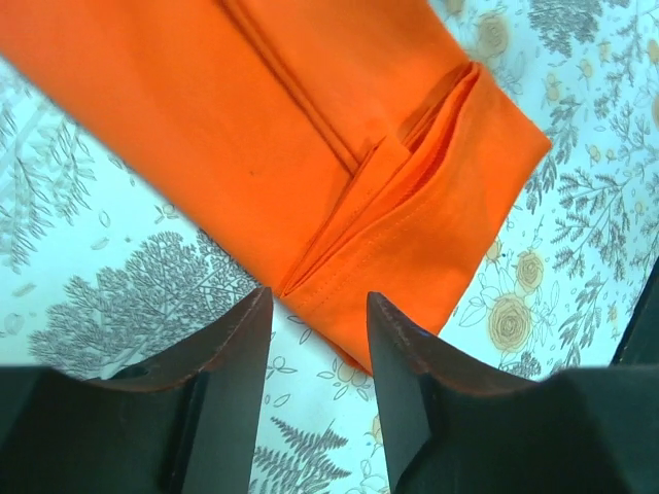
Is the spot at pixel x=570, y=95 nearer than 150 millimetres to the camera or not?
no
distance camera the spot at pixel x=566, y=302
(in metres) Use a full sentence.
Seen from the camera, the spot at pixel x=566, y=302 lies at a depth of 0.304 metres.
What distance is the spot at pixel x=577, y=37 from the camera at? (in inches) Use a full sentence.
In this image, the depth of the spot at pixel x=577, y=37 is roughly 12.6 inches.
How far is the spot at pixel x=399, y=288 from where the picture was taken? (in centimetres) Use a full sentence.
The distance between the lens and the spot at pixel x=399, y=288 is 22.2 centimetres.
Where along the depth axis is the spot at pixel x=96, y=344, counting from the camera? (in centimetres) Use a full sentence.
The estimated depth of the spot at pixel x=96, y=344 from the camera is 18.9 centimetres.
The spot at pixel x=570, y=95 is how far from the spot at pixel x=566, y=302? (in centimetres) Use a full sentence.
Between the spot at pixel x=566, y=302 and the spot at pixel x=570, y=95, the distance is 16.2 centimetres.
